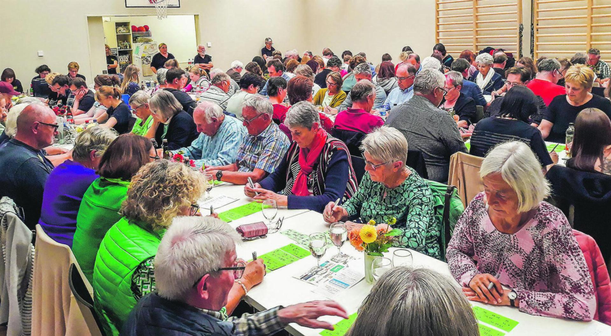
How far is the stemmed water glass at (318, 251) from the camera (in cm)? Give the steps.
Endpoints: (318, 232), (318, 269)
Physical size ≈ 16.8 cm
Apparent size = 269 − 232 = 37 px
Focal length ≈ 500 px
Depth = focal length × physical size ÷ apparent size = 500 × 16.8 ÷ 37 = 227.0 cm
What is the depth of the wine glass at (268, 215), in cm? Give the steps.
Endpoints: (266, 199), (273, 230)
Physical size ≈ 17.8 cm
Apparent size = √((273 − 266)² + (230 − 199)²) = 32 px
Depth = focal length × physical size ÷ apparent size = 500 × 17.8 ÷ 32 = 278.1 cm
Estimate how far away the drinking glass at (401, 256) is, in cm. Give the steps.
Endpoints: (392, 258), (412, 258)
Physical size ≈ 8.4 cm
Apparent size = 412 − 392 = 20 px
Depth = focal length × physical size ÷ apparent size = 500 × 8.4 ÷ 20 = 210.0 cm
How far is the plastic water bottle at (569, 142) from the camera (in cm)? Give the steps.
Endpoints: (571, 122), (567, 157)
Physical size ≈ 28.8 cm
Apparent size = √((571 − 567)² + (157 − 122)²) = 35 px
Depth = focal length × physical size ÷ apparent size = 500 × 28.8 ÷ 35 = 411.4 cm
